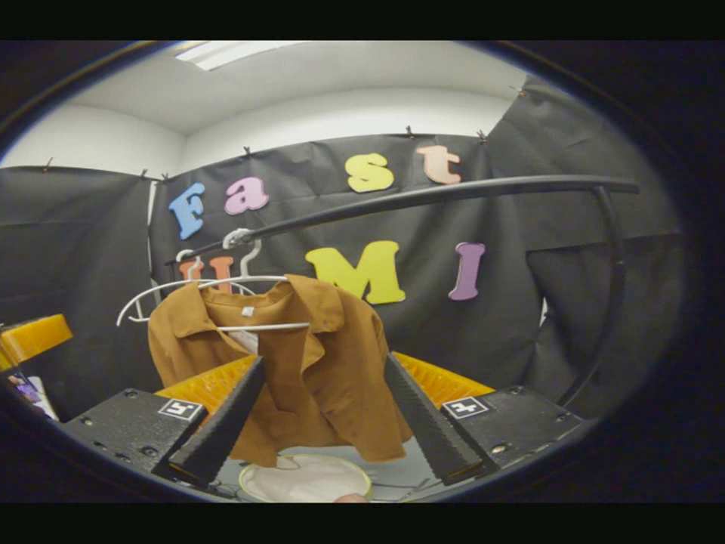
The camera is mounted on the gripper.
(1) At what distance from the camera does point <158, 255> appear? I need it in millimetres. Format: JSON
Solution: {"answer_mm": 669}
(2) is point <434, 349> closer than 400 mm to the camera
Format: JSON
Solution: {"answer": false}
(3) Can you estimate how far point <434, 349> is from point <158, 255>? I need it in millimetres. Format: JSON
Solution: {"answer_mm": 1274}
(4) Say the depth of point <373, 154>. I need it in millimetres. Format: JSON
Solution: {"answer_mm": 833}
(5) What is the distance between the camera and point <269, 125>? I need it in millimetres. Format: JSON
Solution: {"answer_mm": 831}
(6) Guess how far point <377, 264> is from the lens. I need it in millimetres. Format: JSON
Solution: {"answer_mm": 838}
